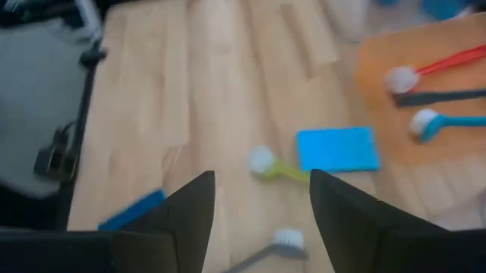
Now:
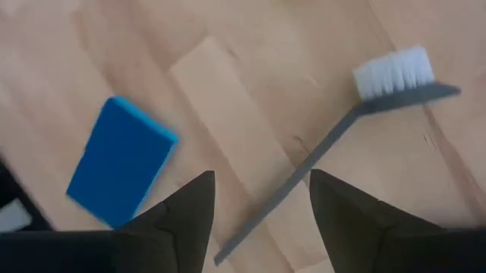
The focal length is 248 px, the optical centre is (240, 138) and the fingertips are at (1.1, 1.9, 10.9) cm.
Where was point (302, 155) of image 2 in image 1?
[237, 263]
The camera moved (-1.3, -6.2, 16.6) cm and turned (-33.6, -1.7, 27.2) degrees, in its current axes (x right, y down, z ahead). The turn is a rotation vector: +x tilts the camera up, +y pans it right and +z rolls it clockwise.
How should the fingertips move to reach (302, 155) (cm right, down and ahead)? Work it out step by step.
Same point in image 1: (237, 263)
Lens distortion: small
Corrected for the turn = (237, 263) rotated by (33.6, 1.7, -27.2) degrees = (264, 101)
Parallax in y = 101 - 155 = -54 px
Pixels from centre = 101 - 138 = -37 px
Depth = (focal length * move down - pixels from centre * move ahead) / parallax = (248 * (-6.2) - (-37) * 16.6) / (-54) = (-1537.6 - (-614.2)) / (-54) = -923.4 / (-54) = 17.1 cm
Right of the camera = (x - centre x) * depth / focal length = (302 - 240) * 17.1 / 248 = 4.3 cm
Down from the camera = (y - centre y) * depth / focal length = (155 - 138) * 17.1 / 248 = 1.2 cm
Offset = (right, down, depth) - fingertips = (4.3, 1.2, 17.1) - (1.1, 1.9, 10.9) = (3.2, -0.7, 6.2) cm
Between the fingers? no
